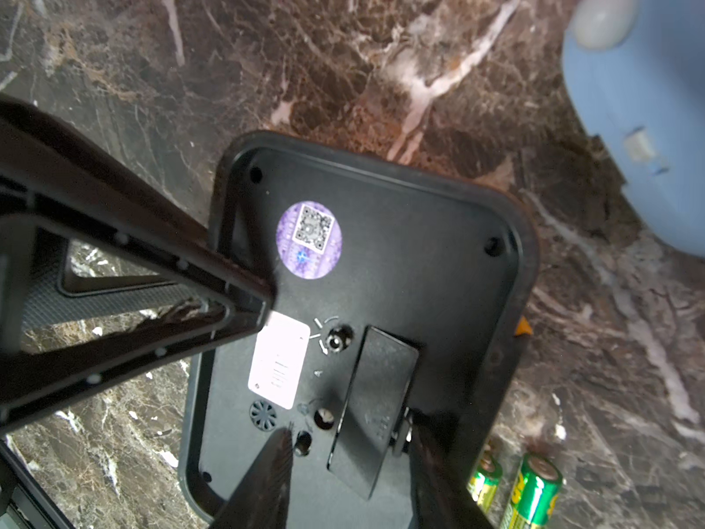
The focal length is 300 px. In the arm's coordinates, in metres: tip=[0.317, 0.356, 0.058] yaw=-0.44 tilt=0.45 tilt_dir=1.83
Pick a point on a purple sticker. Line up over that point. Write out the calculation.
Purple sticker: at (309, 241)
Spot straight below the gripper: (355, 428)
Offset right in the image ≈ -0.015 m
Offset up in the image ≈ 0.059 m
Image right, in the arm's axes = (cos(yaw), sin(yaw)) = (cos(-0.44), sin(-0.44)) = (0.905, -0.426)
Image up, in the arm's axes = (-sin(yaw), cos(yaw)) = (0.426, 0.905)
Move = offset right × image right + offset up × image up = -0.015 × (0.905, -0.426) + 0.059 × (0.426, 0.905) = (0.012, 0.060) m
Goal = tip + move = (0.317, 0.356) + (0.012, 0.060) = (0.329, 0.416) m
Distance to move = √(0.012² + 0.060²) = 0.061 m
Already lined up (within 0.02 m)? 0.061 ≥ 0.02, so no
